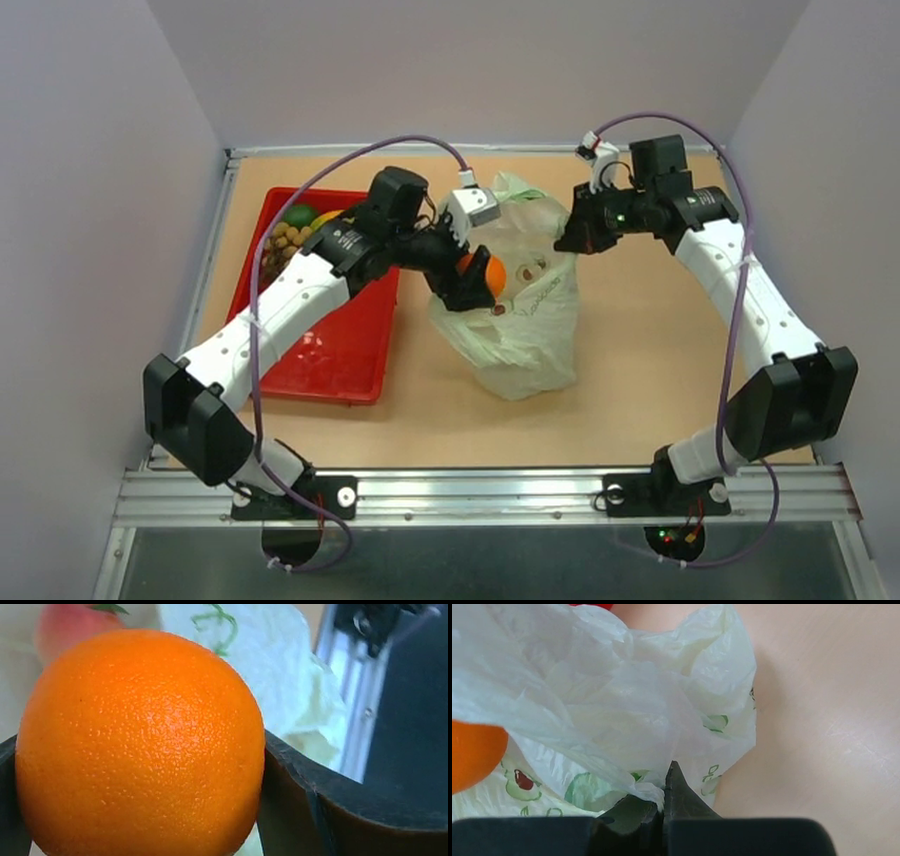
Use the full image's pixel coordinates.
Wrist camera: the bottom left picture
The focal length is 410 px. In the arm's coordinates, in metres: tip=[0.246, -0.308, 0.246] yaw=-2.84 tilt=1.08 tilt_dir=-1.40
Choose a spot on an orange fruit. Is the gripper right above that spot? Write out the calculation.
Orange fruit: pixel (138, 758)
Spot straight below the gripper: (147, 733)
Gap right in the picture ≈ -0.012 m
Gap up in the picture ≈ -0.009 m
Picture right, in the arm's axes = (cos(yaw), sin(yaw)) = (cos(-2.84), sin(-2.84)) = (-0.955, -0.297)
Picture up, in the arm's axes = (-sin(yaw), cos(yaw)) = (0.297, -0.955)
Move = gap right × picture right + gap up × picture up = -0.012 × (-0.955, -0.297) + (-0.009) × (0.297, -0.955) = (0.009, 0.012) m
Target = tip + move = (0.246, -0.308) + (0.009, 0.012) = (0.255, -0.296) m
Distance to move = √(0.009² + 0.012²) = 0.015 m
Lined up (within 0.02 m)? 0.015 < 0.02, so yes
